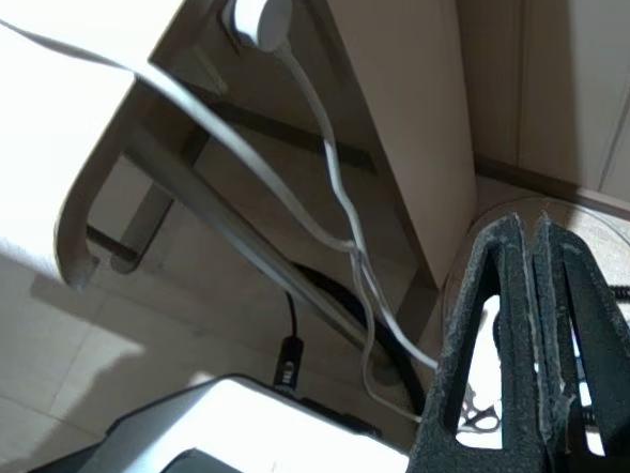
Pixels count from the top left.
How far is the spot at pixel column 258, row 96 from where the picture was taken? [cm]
127.8
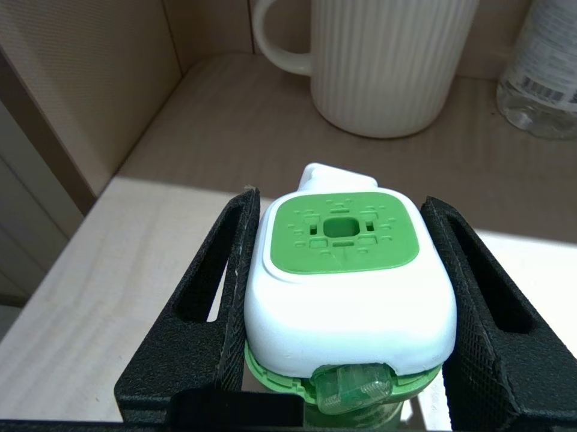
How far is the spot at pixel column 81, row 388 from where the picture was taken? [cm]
15.9
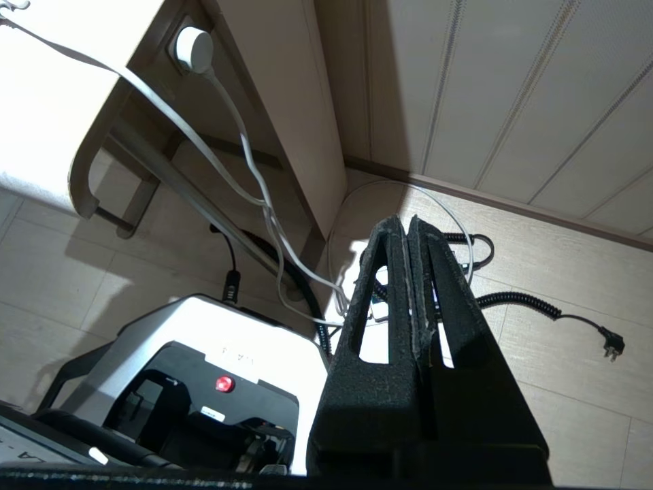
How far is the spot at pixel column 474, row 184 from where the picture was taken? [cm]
104.0
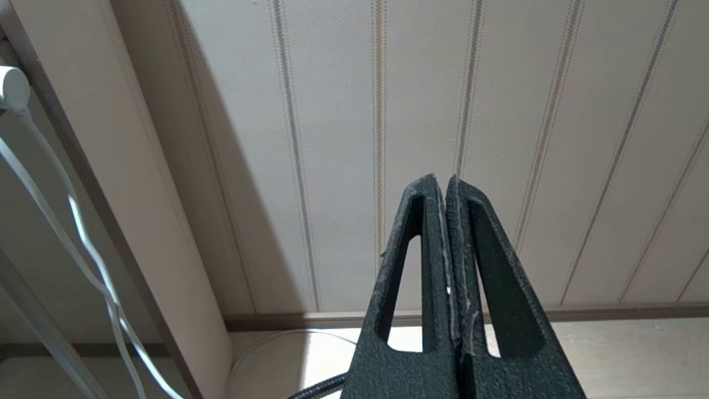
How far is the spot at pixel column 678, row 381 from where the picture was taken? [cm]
102.1
